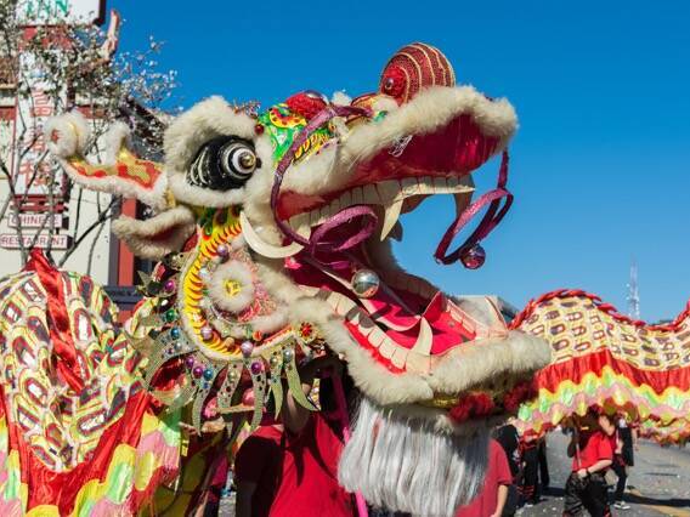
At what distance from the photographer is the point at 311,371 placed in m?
2.38

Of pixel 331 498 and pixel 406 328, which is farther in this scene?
pixel 331 498

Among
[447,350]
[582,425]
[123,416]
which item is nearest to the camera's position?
[447,350]

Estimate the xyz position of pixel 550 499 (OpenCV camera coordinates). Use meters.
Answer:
(2.72, 3.19, 11.75)

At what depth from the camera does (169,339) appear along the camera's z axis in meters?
2.39

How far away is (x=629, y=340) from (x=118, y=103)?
894cm

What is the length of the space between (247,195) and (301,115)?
0.28 m

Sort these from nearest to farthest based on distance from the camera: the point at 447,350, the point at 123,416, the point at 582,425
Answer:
the point at 447,350
the point at 123,416
the point at 582,425

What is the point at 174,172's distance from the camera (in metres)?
2.42

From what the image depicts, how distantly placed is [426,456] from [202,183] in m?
0.94

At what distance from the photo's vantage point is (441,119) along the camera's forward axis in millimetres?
1995

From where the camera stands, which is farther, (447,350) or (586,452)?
(586,452)

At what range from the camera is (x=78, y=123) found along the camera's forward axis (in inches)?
103

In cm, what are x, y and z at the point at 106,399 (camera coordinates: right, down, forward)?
(-72, 43, 265)

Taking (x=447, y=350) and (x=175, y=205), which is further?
(x=175, y=205)

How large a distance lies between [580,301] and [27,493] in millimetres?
4737

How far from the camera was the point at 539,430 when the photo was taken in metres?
6.86

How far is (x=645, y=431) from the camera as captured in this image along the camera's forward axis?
6.38 meters

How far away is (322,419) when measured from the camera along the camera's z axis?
8.71 ft

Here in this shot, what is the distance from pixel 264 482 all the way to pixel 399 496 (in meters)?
0.84

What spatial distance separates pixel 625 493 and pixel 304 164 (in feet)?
37.9

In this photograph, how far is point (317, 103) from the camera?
2397 mm

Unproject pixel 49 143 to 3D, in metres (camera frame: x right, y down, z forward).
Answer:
(-0.88, -0.34, 2.61)
